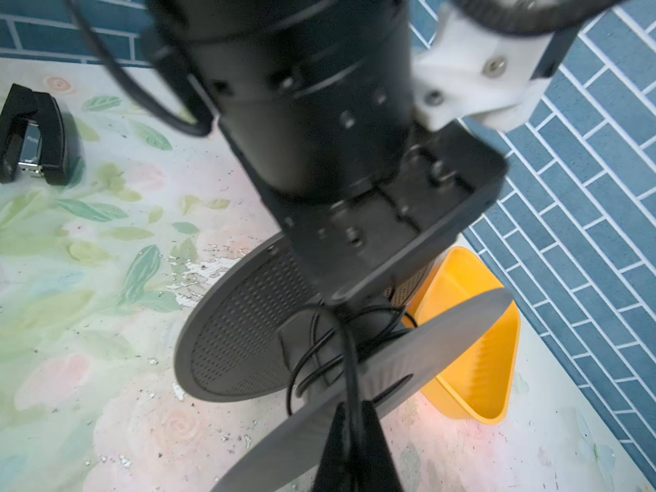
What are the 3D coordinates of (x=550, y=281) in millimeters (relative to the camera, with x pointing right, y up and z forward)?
(465, -68, 536)

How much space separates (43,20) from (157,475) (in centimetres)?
52.5

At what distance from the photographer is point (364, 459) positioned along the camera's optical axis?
0.066 meters

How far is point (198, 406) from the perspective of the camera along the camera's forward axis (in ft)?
0.859

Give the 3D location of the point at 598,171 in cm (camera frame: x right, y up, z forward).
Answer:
(46.5, 12.0, 44.0)

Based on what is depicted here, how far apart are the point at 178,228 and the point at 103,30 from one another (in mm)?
322

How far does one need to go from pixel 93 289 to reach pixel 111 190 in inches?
4.41

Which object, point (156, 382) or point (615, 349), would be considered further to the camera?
point (615, 349)

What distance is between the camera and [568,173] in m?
0.471

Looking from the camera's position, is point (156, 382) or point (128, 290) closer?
point (156, 382)

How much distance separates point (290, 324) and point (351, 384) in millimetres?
88

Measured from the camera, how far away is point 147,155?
0.374 metres

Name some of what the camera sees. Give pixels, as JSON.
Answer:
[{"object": "black wire", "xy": [348, 361]}]

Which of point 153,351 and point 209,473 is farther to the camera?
point 153,351

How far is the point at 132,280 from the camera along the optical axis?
0.965ft

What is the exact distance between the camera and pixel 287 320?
174mm

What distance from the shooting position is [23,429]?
8.52 inches

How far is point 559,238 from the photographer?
50.6 centimetres
